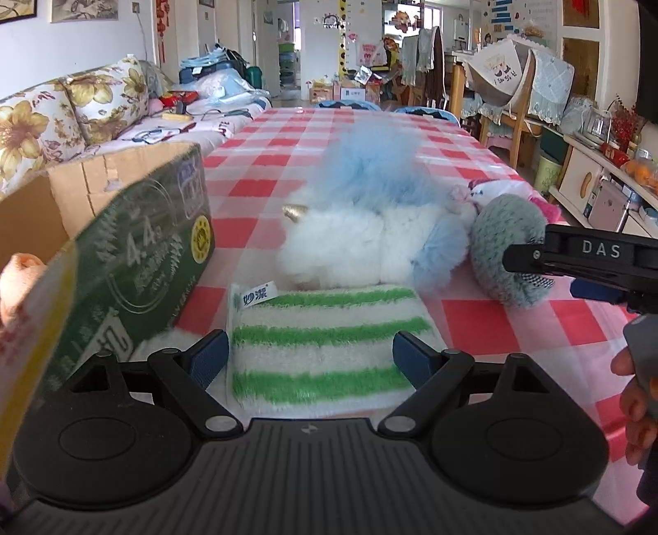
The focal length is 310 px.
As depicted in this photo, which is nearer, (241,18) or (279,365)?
(279,365)

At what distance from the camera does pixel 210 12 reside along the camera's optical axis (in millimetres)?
2182

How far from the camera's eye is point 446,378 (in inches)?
3.05

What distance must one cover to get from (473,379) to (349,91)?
3947 millimetres

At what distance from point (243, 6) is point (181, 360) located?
4.37m

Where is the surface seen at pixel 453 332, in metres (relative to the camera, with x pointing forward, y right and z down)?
(0.161, 0.082, 0.041)

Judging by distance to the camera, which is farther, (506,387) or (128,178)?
(128,178)

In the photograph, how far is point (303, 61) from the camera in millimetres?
3384

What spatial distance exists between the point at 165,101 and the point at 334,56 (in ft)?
9.33

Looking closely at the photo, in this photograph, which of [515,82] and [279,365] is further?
[515,82]

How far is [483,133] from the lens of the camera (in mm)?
1767

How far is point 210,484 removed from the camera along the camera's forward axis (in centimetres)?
4.1

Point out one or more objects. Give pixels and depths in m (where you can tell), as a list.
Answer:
- checked tablecloth [485, 329]: 0.160 m
- cardboard box [136, 255]
- green-striped cloth [321, 350]: 0.144 m

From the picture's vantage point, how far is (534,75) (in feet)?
3.66

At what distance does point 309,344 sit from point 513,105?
2.02 metres

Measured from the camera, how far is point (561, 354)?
0.13 m

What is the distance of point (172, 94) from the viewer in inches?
53.12

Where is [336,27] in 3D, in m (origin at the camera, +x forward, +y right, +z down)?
(3.036, 0.303, -2.953)
